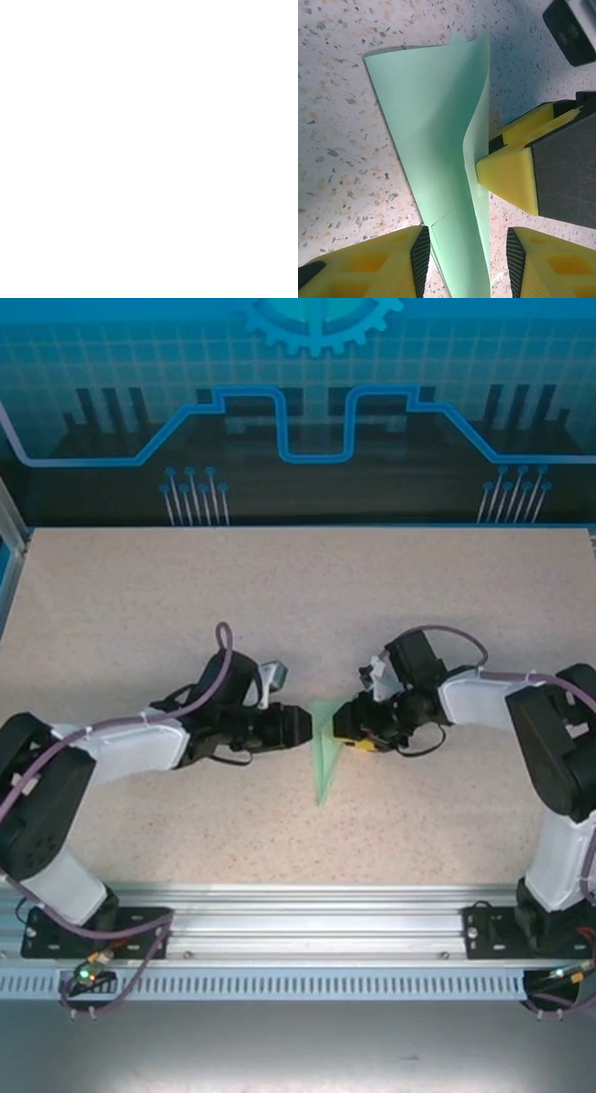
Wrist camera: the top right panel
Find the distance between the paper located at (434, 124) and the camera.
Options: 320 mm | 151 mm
151 mm
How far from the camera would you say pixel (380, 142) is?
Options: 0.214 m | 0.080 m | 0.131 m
0.131 m
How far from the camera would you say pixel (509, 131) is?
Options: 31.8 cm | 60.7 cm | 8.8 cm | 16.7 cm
16.7 cm
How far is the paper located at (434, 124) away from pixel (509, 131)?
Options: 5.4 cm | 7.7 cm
5.4 cm
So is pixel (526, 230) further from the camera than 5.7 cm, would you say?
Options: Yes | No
Yes
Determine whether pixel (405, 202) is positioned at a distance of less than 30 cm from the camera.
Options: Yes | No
Yes
